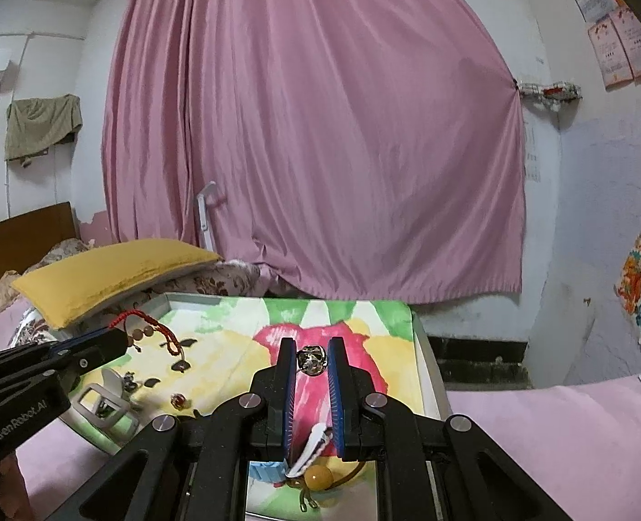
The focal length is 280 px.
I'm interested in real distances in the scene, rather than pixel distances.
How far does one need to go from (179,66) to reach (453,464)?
1699 mm

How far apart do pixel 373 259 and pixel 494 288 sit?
604 mm

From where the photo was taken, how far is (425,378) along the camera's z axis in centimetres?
22.5

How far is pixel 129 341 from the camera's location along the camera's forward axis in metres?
0.145

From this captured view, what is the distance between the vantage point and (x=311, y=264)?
1.347m

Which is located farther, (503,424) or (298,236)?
(298,236)

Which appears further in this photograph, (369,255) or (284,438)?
(369,255)

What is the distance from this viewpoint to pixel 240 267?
3.409 ft

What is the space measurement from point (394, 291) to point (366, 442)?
1250 mm

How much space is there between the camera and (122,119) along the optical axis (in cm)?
129.9

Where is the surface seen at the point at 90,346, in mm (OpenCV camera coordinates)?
(-128, 46, 112)

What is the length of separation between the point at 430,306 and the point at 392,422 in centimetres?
130.7

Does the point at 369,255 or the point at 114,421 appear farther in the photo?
the point at 369,255

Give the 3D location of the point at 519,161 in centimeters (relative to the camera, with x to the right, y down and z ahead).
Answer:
(87.4, -44.2, 94.3)

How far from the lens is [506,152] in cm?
94.5

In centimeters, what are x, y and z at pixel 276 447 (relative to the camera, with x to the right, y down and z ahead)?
(-1.1, 4.9, 6.1)

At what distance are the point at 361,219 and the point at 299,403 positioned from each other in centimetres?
103.8

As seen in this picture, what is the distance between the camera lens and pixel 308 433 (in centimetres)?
18.3

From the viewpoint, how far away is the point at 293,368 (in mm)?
96

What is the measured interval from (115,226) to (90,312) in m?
1.591

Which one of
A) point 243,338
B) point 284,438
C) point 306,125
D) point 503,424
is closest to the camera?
point 284,438

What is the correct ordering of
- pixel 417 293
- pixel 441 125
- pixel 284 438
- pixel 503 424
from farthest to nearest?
pixel 417 293
pixel 441 125
pixel 503 424
pixel 284 438

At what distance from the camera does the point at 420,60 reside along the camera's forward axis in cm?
90.3
